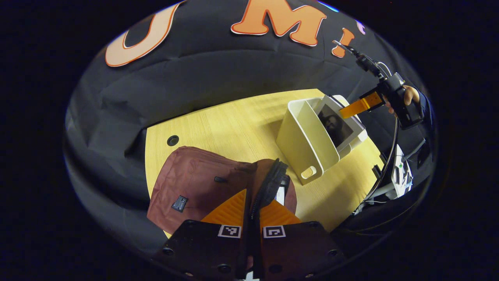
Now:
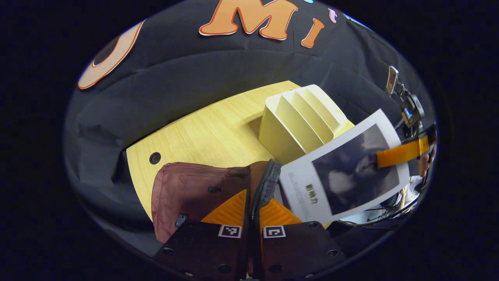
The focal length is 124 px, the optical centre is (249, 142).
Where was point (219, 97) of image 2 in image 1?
[246, 95]
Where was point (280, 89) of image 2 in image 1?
[306, 96]
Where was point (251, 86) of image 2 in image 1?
[279, 89]
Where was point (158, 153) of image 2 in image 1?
[177, 137]
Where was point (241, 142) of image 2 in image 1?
[258, 140]
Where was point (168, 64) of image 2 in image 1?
[201, 56]
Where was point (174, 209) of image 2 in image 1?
[177, 190]
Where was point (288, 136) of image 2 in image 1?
[303, 141]
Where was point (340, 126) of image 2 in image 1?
[359, 143]
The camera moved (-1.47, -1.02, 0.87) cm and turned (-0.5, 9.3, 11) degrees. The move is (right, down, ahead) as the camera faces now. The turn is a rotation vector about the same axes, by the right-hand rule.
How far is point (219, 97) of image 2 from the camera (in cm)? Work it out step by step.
Same point in image 1: (246, 95)
Lens distortion: too large to triangulate
Depth by eye ≈ 54.2 cm
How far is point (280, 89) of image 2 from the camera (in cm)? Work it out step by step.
Same point in image 1: (306, 96)
Lens distortion: too large to triangulate
Depth by eye ≈ 71.7 cm
